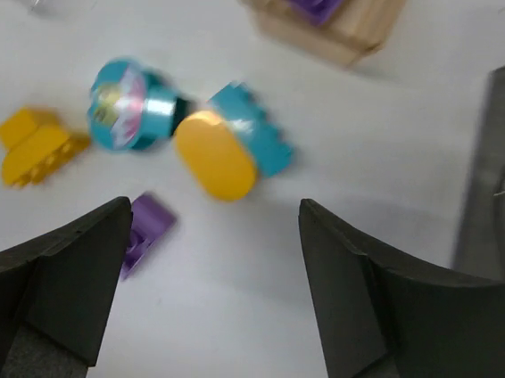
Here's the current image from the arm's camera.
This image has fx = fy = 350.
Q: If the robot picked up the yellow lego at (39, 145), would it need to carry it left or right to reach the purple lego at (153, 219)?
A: Right
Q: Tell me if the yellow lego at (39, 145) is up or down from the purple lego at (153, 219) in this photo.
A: Up
